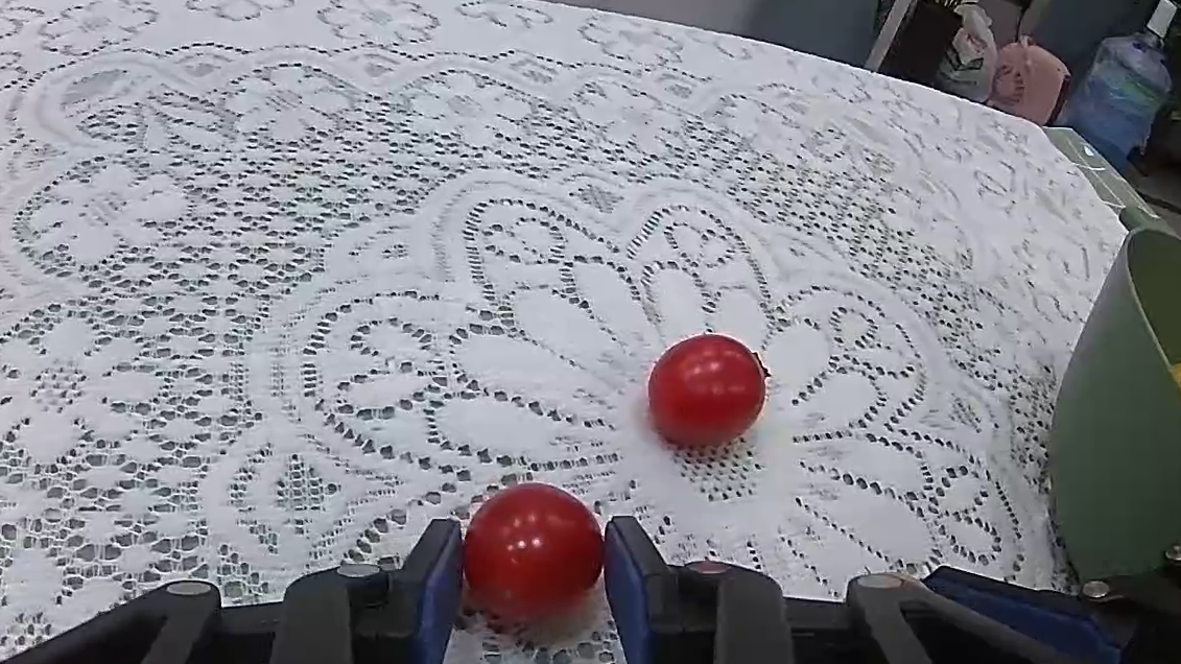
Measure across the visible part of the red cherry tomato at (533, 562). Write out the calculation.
Physical size ≈ 2.8 cm
Endpoints: (533, 483), (533, 622)
Size in the image = 622 − 483 = 139 px
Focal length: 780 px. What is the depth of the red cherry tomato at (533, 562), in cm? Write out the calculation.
Distance = focal length × physical size / size in the image = 780 × 2.8 / 139 = 15.7 cm
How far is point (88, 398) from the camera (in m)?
0.175
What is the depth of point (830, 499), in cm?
20.9
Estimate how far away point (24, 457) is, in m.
0.158
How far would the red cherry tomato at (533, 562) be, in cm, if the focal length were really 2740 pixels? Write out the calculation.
Distance = focal length × physical size / size in the image = 2740 × 2.8 / 139 = 55.2 cm
